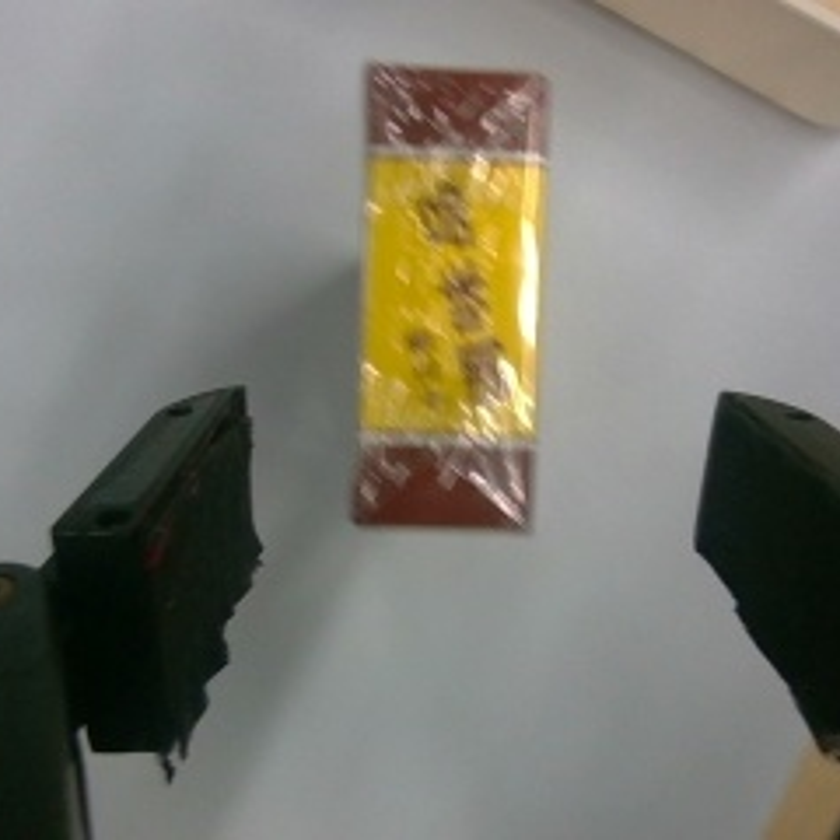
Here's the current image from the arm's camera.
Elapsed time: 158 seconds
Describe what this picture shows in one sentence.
A yellow and reddish-brown box in shiny clear wrapping sits on a pale surface between the two black jaws of a gripper.

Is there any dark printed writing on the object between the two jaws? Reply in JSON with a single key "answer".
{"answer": "yes"}

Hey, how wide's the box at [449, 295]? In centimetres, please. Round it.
approximately 2 centimeters

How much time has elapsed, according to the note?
The elapsed time is 158 seconds.

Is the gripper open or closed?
It is open.

